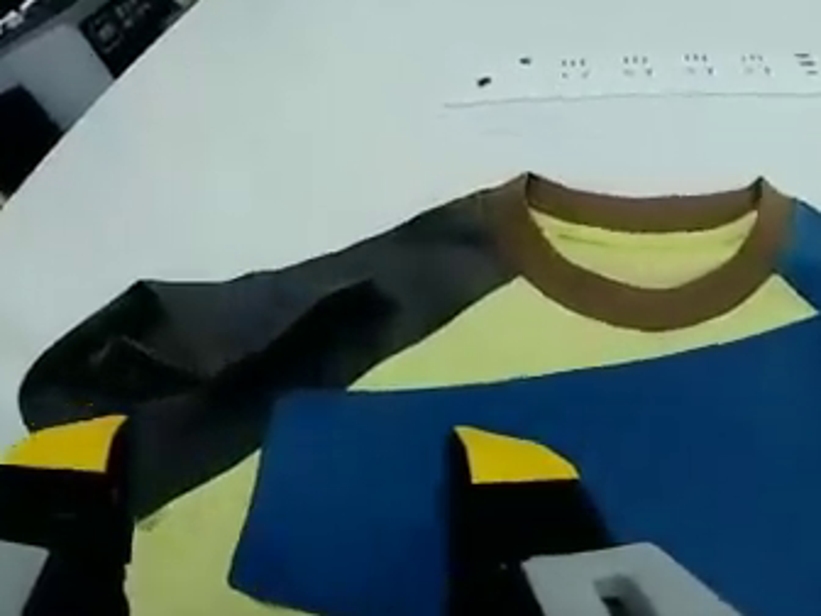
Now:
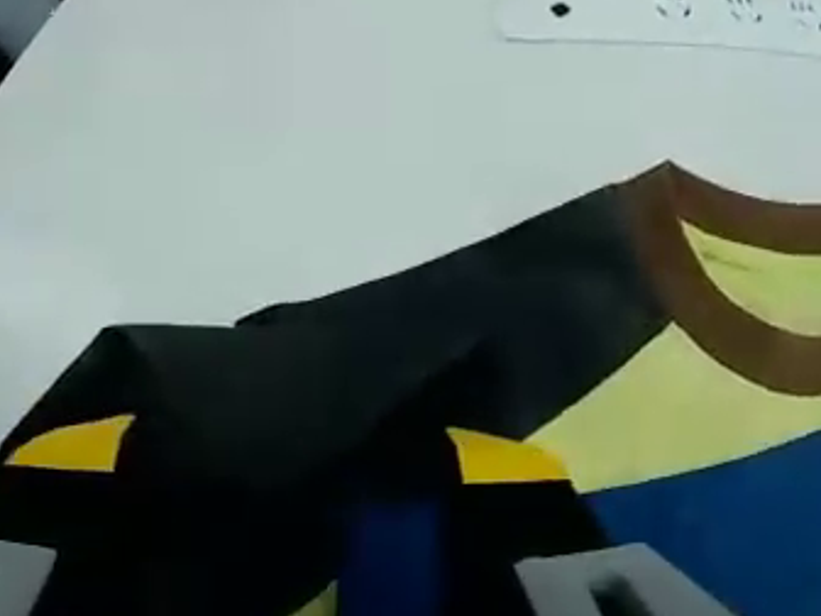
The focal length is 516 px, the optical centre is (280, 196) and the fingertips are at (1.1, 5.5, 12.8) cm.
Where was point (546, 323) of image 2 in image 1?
[418, 278]
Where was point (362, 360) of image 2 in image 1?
[295, 297]
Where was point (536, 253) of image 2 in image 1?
[420, 235]
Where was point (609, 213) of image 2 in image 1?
[476, 209]
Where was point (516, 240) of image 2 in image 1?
[409, 227]
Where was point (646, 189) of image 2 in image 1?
[507, 192]
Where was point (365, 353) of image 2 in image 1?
[298, 294]
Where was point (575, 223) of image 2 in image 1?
[449, 216]
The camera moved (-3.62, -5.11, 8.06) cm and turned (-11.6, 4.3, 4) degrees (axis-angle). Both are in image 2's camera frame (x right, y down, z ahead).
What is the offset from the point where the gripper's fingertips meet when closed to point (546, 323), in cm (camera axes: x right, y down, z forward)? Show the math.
In image 1: (418, 278)
Lens distortion: too large to triangulate
Depth by eye ≈ 13.9 cm
Right of the camera ≈ 8.1 cm
Down from the camera ≈ 3.9 cm
From the fingertips = (right, down, depth) − fingertips = (8.1, 3.9, 13.9) − (1.1, 5.5, 12.8) = (7.0, -1.6, 1.1) cm
Between the fingers? no
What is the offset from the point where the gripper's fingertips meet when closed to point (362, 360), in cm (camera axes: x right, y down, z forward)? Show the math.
In image 1: (295, 297)
Lens distortion: small
With the camera's turn undone = (295, 297) rotated by (11.6, -4.3, -4) degrees = (260, 191)
Disparity in y = 191 − 360 = -169 px
Pixels from centre = 191 − 196 = -5 px
Depth = (focal length × move down − pixels from centre × move ahead) / disparity = (516 × (-5.11) − (-5) × 8.06) / (-169) = (-2636.76 − (-40.3)) / (-169) = -2596.46 / (-169) = 15.4 cm
Right of the camera ≈ 2.6 cm
Down from the camera ≈ 5.1 cm
From the fingertips = (right, down, depth) − fingertips = (2.6, 5.1, 15.4) − (1.1, 5.5, 12.8) = (1.5, -0.4, 2.6) cm
Between the fingers? no
